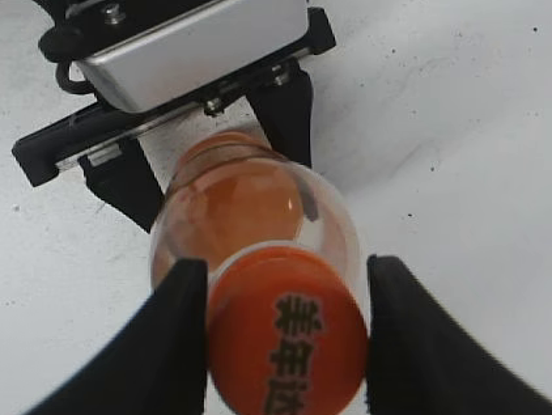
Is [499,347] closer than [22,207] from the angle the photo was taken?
No

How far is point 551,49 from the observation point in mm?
353

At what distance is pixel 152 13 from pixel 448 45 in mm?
204

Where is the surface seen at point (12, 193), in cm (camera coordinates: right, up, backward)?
(-13.8, 0.8, -34.2)

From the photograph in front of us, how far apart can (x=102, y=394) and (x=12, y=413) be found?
1.044ft

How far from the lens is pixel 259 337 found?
0.111 meters

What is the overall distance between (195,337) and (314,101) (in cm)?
25.9

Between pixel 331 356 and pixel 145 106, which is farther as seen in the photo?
pixel 145 106

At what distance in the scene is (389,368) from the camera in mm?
99

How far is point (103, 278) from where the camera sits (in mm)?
353

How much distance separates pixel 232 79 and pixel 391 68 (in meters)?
0.115

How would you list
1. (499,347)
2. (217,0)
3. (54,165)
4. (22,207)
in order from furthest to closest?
(499,347), (22,207), (54,165), (217,0)

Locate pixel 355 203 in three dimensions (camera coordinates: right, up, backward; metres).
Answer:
(0.044, 0.002, -0.358)

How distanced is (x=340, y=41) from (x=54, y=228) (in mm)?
183

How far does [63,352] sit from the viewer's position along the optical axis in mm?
357

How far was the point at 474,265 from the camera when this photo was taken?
368 mm

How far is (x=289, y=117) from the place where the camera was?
0.287 meters

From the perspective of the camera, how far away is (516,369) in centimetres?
37.8

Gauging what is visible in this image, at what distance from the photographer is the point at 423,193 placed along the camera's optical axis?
0.359m

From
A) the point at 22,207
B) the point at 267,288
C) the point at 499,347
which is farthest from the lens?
the point at 499,347

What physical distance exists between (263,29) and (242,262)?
10.6 centimetres

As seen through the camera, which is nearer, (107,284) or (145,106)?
(145,106)

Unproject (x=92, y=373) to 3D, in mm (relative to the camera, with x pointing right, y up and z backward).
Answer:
(-23, -21, -84)
